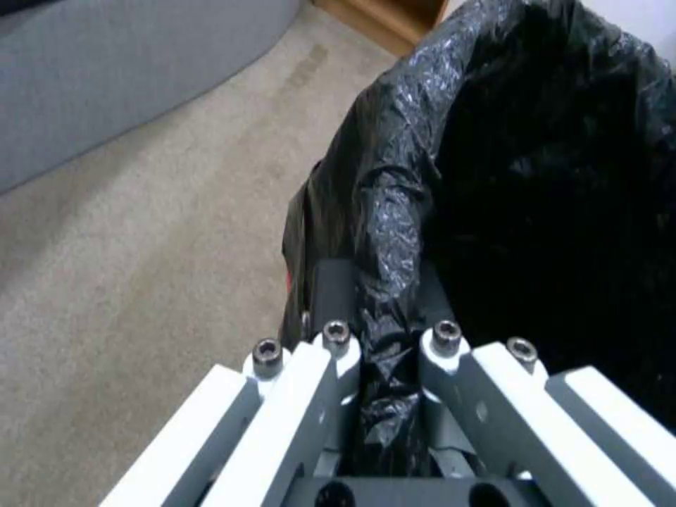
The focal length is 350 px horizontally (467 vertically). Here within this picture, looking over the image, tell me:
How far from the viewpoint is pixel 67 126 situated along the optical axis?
47.2 centimetres

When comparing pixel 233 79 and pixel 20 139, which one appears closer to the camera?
pixel 20 139

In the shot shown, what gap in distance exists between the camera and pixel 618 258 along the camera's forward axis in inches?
7.80

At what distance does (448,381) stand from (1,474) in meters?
0.428

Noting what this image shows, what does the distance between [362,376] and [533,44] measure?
0.134 metres

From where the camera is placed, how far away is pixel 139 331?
41.8 centimetres

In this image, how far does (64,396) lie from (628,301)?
495mm

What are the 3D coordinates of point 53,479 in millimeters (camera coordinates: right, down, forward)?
(-272, 162, 323)

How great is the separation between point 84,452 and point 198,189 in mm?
320

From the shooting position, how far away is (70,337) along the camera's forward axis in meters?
0.388

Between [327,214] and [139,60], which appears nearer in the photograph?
[327,214]

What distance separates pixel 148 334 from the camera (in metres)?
0.419

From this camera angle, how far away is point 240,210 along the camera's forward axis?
1.872ft

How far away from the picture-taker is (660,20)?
3.748 feet

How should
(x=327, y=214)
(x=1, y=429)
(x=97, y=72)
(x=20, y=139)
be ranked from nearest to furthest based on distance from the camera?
1. (x=327, y=214)
2. (x=1, y=429)
3. (x=20, y=139)
4. (x=97, y=72)

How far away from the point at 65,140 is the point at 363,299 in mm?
564

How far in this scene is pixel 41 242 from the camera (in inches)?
16.93

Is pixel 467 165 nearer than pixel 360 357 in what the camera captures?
No

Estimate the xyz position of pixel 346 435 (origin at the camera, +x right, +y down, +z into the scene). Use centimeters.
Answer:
(0.2, 3.5, 8.9)

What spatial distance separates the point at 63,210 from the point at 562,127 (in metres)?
0.567

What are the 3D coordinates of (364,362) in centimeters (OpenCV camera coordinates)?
(0.6, 2.1, 8.8)

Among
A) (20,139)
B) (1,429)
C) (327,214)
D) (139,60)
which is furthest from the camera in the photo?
(139,60)

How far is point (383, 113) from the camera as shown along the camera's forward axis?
10.9 centimetres
